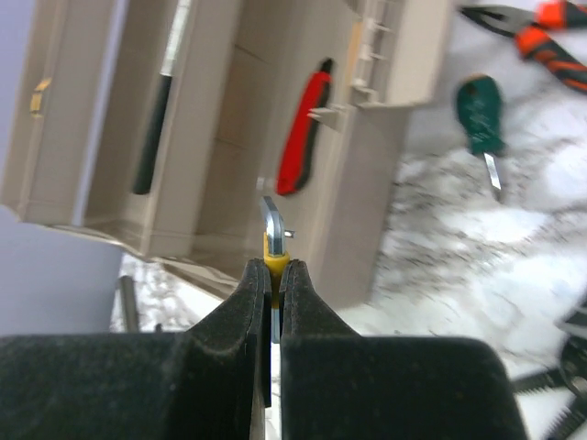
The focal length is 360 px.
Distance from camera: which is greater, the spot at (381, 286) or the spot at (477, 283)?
The spot at (381, 286)
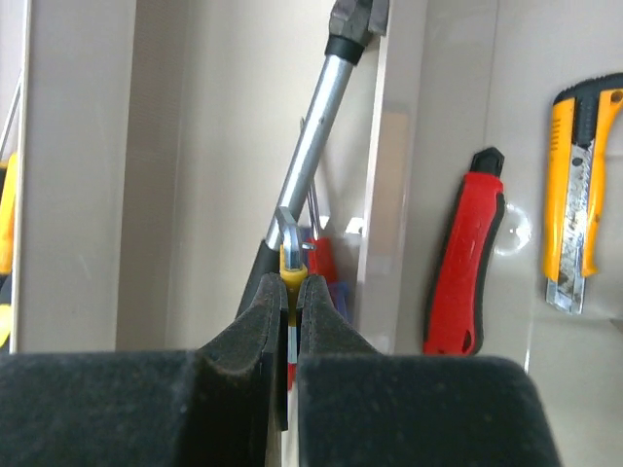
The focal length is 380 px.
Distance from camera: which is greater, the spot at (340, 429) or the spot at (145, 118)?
The spot at (145, 118)
